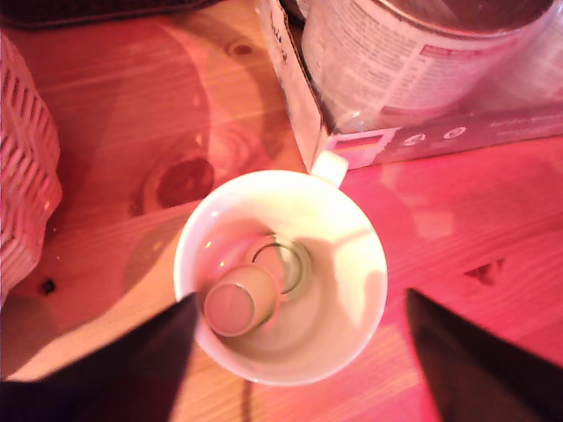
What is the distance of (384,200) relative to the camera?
0.836ft

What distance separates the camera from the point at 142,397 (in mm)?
92

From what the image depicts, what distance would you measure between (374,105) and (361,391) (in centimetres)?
15.2

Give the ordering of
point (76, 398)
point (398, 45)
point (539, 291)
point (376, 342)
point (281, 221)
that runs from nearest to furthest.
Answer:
point (76, 398)
point (398, 45)
point (281, 221)
point (376, 342)
point (539, 291)

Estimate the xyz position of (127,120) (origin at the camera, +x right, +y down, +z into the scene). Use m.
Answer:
(-0.096, -0.058, 0.246)

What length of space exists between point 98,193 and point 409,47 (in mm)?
180

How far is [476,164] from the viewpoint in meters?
0.27

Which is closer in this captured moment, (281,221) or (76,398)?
(76,398)

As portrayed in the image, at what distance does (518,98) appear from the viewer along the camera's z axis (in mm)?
227

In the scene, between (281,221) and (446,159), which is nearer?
(281,221)

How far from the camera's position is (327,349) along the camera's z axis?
0.16m

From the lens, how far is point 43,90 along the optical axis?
24.4cm

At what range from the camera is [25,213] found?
17.2 cm

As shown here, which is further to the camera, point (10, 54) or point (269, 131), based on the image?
point (269, 131)

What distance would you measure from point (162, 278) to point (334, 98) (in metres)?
0.14

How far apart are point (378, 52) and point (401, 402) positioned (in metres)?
0.18

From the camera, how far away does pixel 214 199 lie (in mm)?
156

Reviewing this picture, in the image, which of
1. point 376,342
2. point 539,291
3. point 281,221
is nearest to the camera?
point 281,221

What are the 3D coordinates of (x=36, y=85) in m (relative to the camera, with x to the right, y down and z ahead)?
(-0.151, -0.079, 0.244)

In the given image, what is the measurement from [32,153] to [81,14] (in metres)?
0.13

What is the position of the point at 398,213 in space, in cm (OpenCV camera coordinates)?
(7.3, -0.1, 25.3)

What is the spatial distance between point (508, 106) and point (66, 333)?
0.27m

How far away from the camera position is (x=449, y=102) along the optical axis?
0.20m
